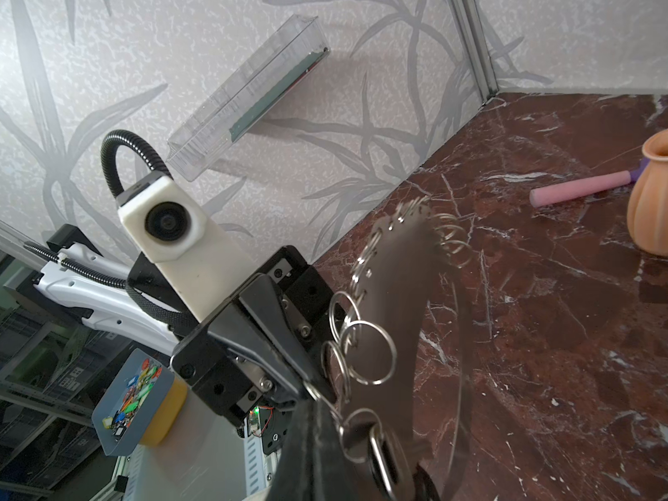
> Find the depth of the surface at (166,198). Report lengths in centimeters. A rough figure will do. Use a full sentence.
The estimated depth of the surface at (166,198) from the camera is 13 centimeters.
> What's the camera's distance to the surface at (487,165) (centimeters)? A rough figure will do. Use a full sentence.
The camera is separated from the surface at (487,165) by 58 centimeters.
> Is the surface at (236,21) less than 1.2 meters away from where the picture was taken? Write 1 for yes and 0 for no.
1
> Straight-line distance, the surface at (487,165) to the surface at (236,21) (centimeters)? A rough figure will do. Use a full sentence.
A straight line from the surface at (487,165) to the surface at (236,21) would be 55 centimeters long.
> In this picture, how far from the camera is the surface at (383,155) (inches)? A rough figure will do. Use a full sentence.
The estimated depth of the surface at (383,155) from the camera is 30 inches.
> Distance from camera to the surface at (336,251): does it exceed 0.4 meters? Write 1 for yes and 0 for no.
1
